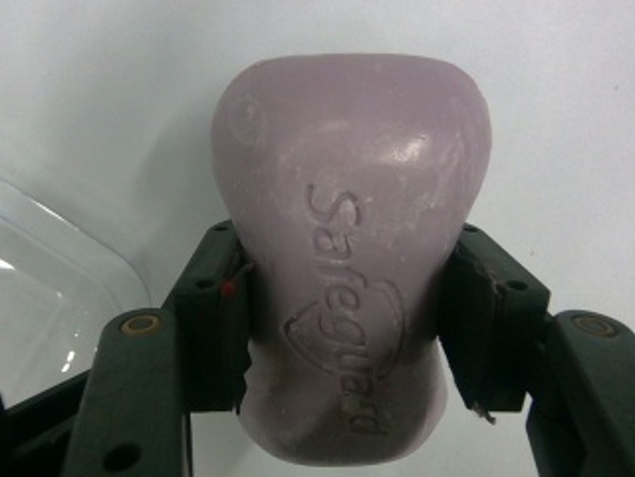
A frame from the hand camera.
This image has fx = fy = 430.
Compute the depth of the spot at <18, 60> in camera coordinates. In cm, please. Approx. 11.4 centimetres
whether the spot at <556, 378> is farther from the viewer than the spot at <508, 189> No
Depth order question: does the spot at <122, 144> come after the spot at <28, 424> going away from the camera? Yes
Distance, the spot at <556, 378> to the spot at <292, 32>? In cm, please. Approx. 10.3 centimetres
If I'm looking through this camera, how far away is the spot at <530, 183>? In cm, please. Approx. 13.1 centimetres
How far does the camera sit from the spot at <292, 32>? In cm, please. Approx. 11.8 centimetres
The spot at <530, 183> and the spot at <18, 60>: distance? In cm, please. Approx. 15.0 centimetres
